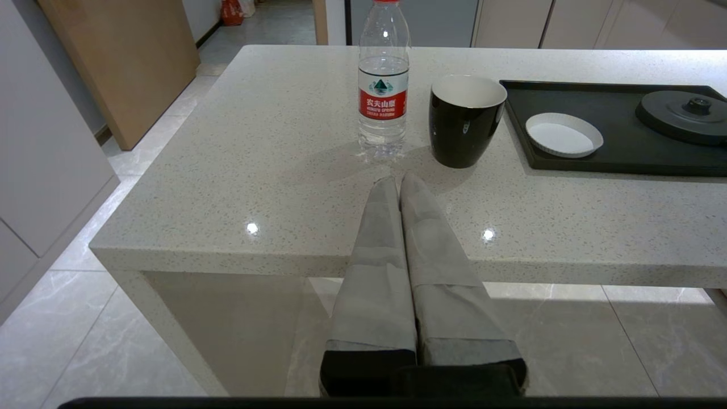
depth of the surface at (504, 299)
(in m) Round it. About 1.23 meters
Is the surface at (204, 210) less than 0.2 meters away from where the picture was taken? No
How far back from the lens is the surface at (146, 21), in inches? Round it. About 79 inches
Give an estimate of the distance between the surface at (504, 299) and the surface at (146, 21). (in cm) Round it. About 226 centimeters
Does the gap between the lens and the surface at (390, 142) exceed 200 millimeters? Yes
